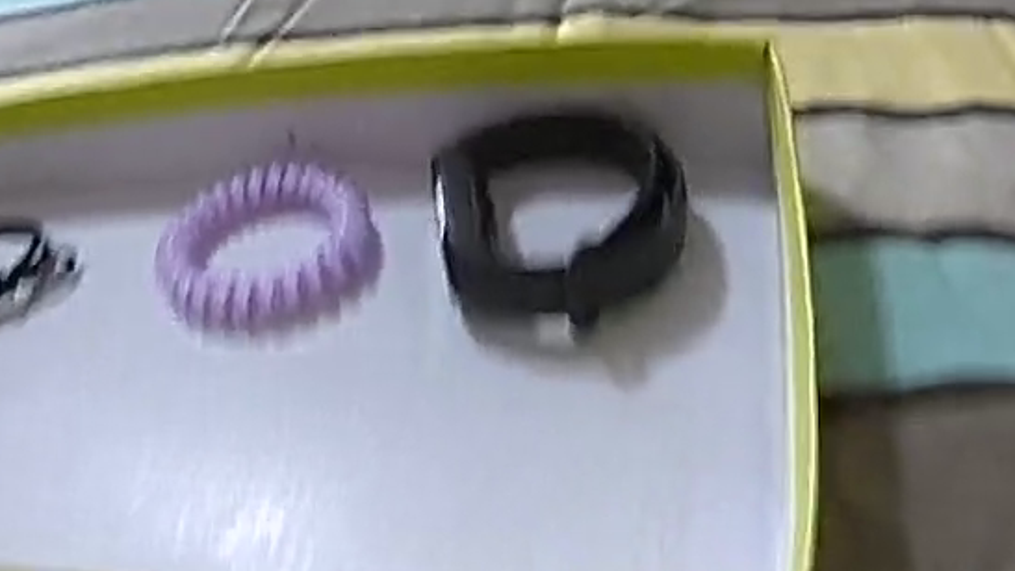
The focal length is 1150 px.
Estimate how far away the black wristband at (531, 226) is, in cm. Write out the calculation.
Physical size ~ 5.1 cm
Edge pixels: (441, 236), (688, 209)
Size in pixels = sqrt((688 - 441)**2 + (236 - 209)**2) = 248 px
Distance = focal length * physical size / size in pixels = 1150 * 5.1 / 248 = 23.6 cm
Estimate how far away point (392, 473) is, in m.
0.213
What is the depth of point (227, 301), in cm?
25.1
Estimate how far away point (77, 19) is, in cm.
40.6
